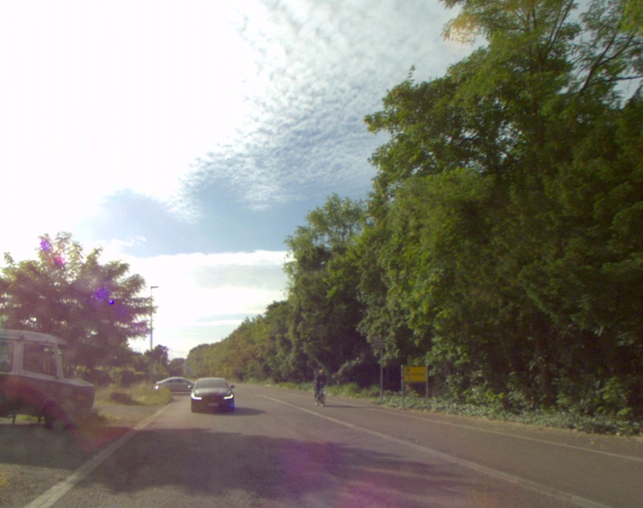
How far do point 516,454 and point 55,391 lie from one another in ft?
35.0

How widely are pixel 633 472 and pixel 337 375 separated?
2823 cm

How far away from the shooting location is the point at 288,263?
59.7 m

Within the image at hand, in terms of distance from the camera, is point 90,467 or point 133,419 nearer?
point 90,467

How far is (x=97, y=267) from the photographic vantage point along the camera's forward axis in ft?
50.7

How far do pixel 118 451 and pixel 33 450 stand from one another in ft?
6.09

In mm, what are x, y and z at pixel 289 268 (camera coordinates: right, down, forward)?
(-4061, 1590, 59039)

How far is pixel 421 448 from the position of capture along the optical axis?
35.8 feet

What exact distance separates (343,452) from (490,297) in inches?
200

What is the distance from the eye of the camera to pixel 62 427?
1159cm

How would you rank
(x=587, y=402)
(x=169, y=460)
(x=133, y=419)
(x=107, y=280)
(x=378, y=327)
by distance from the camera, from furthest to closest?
(x=378, y=327) → (x=133, y=419) → (x=107, y=280) → (x=587, y=402) → (x=169, y=460)

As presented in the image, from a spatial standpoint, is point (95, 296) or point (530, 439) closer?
point (530, 439)

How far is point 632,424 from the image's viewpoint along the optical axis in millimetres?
13073

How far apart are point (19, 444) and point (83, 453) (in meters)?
1.68

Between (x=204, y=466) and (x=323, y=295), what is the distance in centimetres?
3633

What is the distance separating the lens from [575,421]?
12.7 metres

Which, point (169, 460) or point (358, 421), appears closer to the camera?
point (169, 460)

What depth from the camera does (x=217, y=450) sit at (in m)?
10.6

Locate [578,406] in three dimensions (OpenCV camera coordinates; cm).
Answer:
(622, 389, 1400)

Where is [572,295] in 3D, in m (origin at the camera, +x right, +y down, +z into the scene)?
(5.12, 1.03, 12.46)

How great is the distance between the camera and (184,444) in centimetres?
1120

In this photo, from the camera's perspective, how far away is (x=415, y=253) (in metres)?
23.2

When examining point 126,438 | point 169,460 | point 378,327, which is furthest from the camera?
point 378,327
